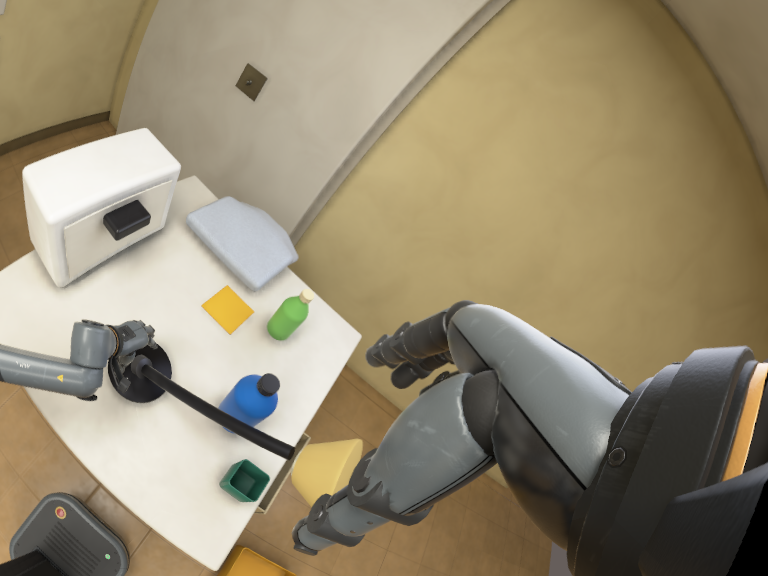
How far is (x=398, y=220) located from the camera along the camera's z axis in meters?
1.603

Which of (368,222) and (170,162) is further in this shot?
(368,222)

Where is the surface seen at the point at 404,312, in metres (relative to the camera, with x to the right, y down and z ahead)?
(0.117, 0.140, 1.870)

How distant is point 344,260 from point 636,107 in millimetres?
1675

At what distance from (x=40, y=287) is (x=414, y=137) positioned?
59.61 inches

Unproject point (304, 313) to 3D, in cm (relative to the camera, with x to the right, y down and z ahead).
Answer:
(-23.4, 7.5, 94.5)

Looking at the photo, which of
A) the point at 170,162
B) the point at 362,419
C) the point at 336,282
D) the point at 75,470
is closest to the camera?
the point at 170,162

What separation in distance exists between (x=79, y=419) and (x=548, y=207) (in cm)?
180.6

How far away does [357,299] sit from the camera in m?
1.933

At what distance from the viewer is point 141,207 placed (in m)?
0.681

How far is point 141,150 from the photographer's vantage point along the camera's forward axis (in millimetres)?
693

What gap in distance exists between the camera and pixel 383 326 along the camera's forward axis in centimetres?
197.2

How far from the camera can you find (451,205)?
1478 millimetres

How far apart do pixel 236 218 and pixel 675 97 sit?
191.3cm

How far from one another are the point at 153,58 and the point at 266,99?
3.608 feet

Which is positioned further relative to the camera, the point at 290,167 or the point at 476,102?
the point at 290,167

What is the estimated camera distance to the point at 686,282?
120.2cm

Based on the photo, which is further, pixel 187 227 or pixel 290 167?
pixel 290 167

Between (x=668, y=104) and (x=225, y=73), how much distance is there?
2183 mm

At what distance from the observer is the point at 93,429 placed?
50.2 centimetres

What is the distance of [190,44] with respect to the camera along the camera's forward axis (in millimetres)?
1324

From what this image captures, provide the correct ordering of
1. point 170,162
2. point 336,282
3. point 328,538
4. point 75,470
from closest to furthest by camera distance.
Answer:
point 328,538 < point 170,162 < point 75,470 < point 336,282

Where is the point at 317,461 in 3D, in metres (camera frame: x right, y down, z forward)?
(-0.116, 0.302, 0.510)
